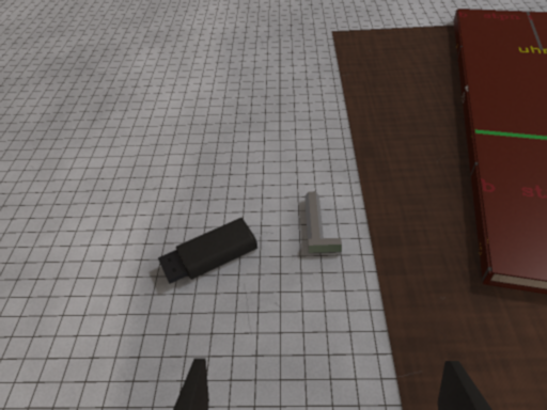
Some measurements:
* **fingertip advance needed to reach the plug (mm):** 87
* **fingertip advance needed to reach the hex key (mm):** 101
* **fingertip advance needed to reach the point at (x=394, y=127) (mm):** 174
